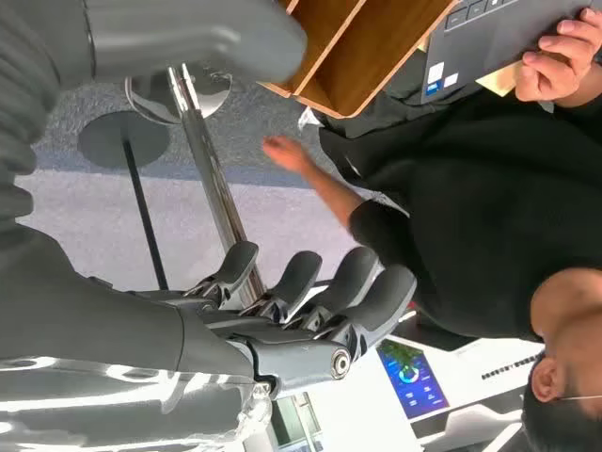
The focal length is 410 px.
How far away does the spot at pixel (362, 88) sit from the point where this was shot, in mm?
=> 199 millimeters
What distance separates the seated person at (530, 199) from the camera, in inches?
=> 22 inches
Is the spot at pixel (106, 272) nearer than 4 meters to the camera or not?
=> yes
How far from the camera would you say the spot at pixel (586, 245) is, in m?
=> 0.53 meters
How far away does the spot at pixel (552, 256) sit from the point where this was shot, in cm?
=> 54 centimeters
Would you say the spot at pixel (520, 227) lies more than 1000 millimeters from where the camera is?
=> no
